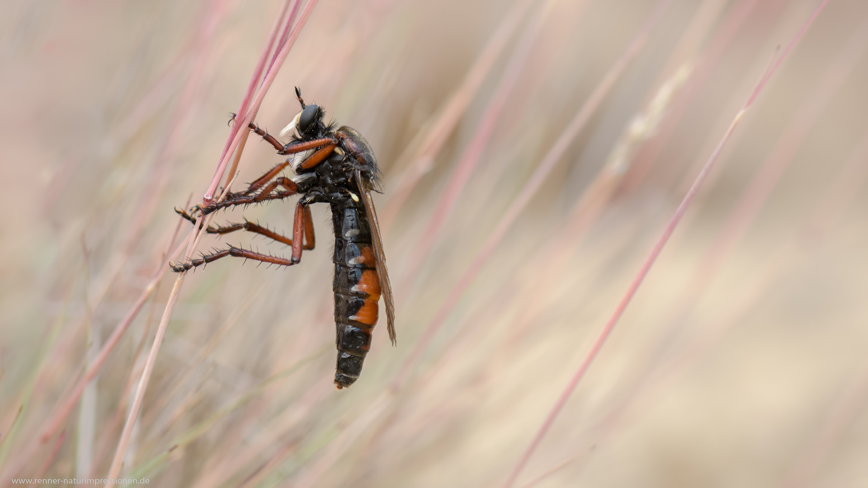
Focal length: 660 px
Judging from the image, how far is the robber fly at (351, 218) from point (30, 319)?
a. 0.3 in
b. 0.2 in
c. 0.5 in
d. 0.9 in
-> d
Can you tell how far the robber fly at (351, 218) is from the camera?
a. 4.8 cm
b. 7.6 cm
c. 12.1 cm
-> a
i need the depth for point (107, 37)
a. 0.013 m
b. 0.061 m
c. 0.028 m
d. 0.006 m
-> b
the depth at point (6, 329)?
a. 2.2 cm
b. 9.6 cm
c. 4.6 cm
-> c
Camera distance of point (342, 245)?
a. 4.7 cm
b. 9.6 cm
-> a
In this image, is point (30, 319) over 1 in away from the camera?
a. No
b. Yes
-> b
